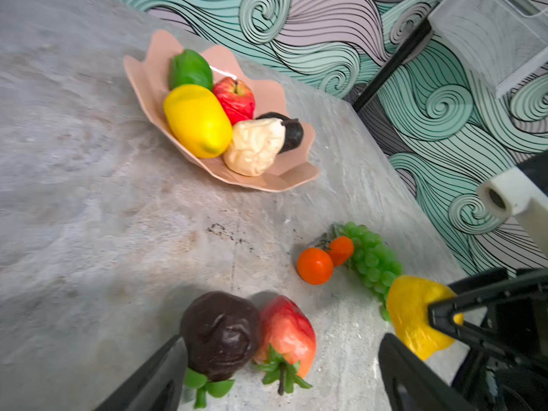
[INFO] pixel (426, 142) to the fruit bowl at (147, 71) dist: 76.7cm
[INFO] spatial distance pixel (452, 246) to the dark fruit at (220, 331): 76.7cm
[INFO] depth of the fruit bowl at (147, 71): 27.0cm
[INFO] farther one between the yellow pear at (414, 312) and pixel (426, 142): pixel (426, 142)
